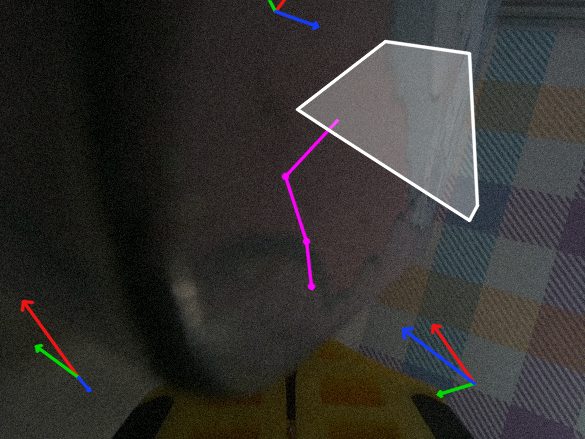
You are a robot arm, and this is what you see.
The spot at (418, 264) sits 0.663 metres from the camera.
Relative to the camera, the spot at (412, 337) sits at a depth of 0.658 metres.
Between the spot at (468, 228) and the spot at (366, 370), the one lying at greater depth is the spot at (468, 228).
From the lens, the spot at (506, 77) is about 0.628 metres away.
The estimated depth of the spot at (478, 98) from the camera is 0.643 metres.
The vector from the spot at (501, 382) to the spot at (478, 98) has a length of 0.497 metres.
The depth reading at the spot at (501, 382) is 0.600 metres.
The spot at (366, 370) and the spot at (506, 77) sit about 0.727 metres from each other.
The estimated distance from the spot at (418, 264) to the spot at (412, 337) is 0.135 metres.
